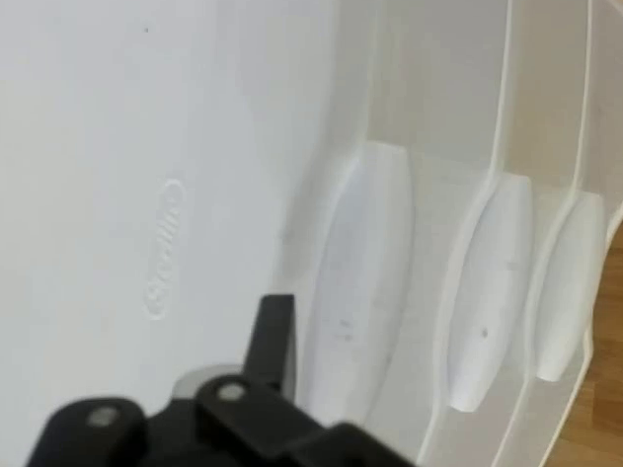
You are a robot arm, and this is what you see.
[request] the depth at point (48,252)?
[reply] The camera depth at point (48,252) is 26.0 cm.
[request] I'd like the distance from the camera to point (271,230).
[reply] Along the camera's viewing axis, point (271,230) is 18.3 cm out.
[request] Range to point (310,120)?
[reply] From the lens, point (310,120) is about 17.5 cm away.
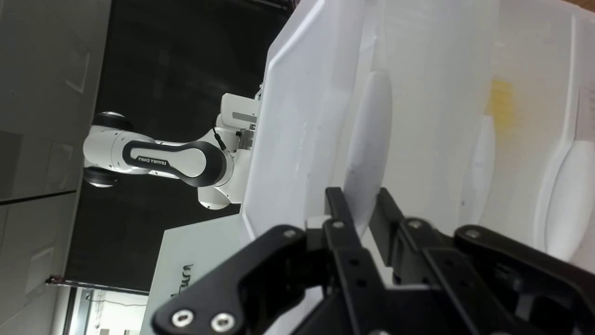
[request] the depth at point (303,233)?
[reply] The camera depth at point (303,233) is 12.3 cm.
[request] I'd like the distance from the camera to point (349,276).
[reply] Along the camera's viewing axis, point (349,276) is 9.2 cm out.
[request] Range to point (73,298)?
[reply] From the lens, point (73,298) is about 416.8 cm away.
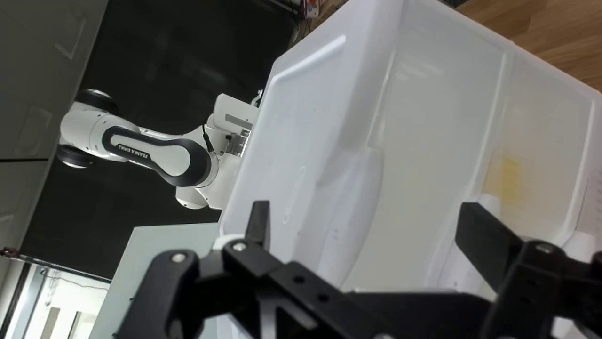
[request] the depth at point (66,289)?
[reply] The camera depth at point (66,289) is 427.5 cm.
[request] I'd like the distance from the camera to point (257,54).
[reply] Along the camera's viewing axis, point (257,54) is 215.3 cm out.
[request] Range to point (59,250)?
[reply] From the lens, point (59,250) is about 180.5 cm away.
